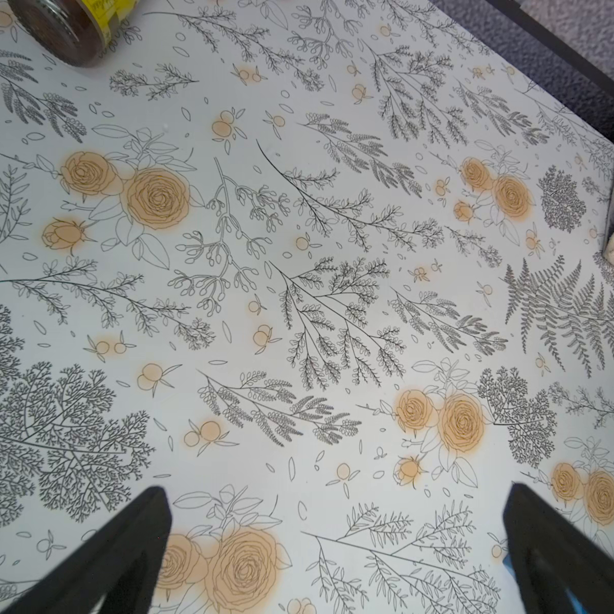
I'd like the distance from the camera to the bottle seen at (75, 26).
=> I'd estimate 19.2 cm.
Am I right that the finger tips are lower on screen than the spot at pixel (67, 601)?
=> No.
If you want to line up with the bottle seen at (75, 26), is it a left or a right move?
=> Left, judging by the image.
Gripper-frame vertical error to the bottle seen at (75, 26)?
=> 13.1 cm up in the tool frame.
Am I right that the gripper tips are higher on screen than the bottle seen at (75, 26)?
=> No.
